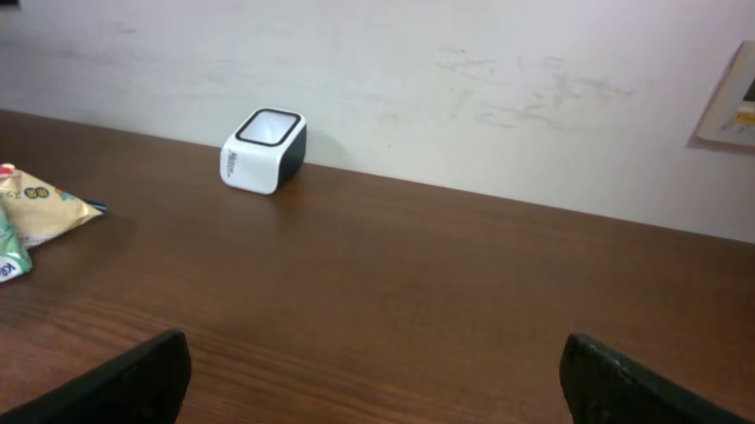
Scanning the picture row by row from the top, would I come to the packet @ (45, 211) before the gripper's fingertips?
Yes.
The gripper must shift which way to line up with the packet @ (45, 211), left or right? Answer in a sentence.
To line up with the packet @ (45, 211), the gripper must shift left.
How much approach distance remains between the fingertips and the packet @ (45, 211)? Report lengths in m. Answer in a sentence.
Measured along the approach axis, the fingertips are short of the packet @ (45, 211) by 0.248 m.
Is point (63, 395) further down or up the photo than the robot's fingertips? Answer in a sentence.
In the photo, point (63, 395) appears further down.
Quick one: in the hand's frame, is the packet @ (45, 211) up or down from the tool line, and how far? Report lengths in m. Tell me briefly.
Go 0.077 m down.
